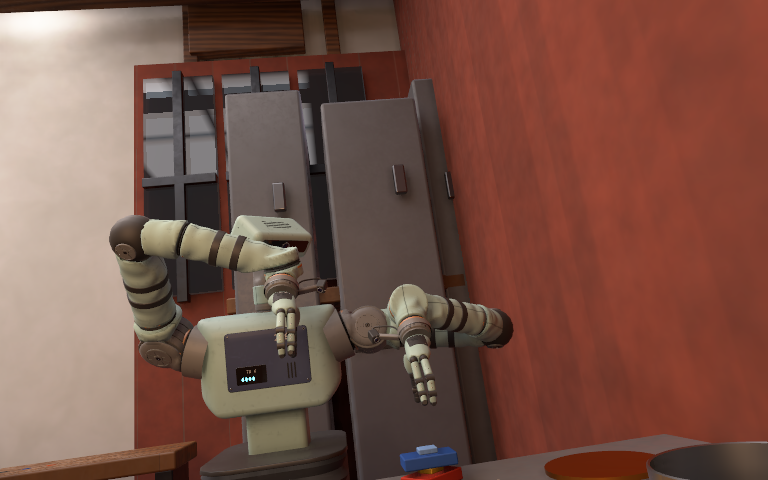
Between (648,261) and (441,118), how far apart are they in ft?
5.841

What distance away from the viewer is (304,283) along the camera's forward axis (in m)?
2.381

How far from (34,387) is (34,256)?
31.07 inches

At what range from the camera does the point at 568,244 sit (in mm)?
1411

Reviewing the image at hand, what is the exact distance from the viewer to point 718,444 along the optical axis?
0.461 m

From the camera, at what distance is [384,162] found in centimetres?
247.4

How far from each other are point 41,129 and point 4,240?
0.768 meters

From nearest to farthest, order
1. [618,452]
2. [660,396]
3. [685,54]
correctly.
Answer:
[618,452], [685,54], [660,396]

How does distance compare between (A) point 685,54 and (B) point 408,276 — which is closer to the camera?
(A) point 685,54

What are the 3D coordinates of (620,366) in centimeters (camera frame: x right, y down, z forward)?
(58.6, 31.3, 121.2)

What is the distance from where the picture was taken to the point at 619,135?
3.683ft

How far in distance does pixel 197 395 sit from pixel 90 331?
2.602ft

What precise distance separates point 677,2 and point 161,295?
3.806ft

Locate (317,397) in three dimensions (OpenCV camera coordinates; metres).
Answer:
(-0.153, 0.362, 1.123)

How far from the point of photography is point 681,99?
923 mm

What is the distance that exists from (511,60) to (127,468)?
230.4 centimetres

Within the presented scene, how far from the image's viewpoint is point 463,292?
2.490 metres

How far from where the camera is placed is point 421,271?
2345 millimetres

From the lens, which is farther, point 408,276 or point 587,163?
point 408,276

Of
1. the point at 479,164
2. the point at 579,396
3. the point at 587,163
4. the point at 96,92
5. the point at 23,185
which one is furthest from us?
the point at 96,92

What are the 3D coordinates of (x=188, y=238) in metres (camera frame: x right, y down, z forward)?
(-0.369, -0.003, 0.924)

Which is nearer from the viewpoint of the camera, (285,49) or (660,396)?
(660,396)

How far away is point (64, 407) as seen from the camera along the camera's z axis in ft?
9.273
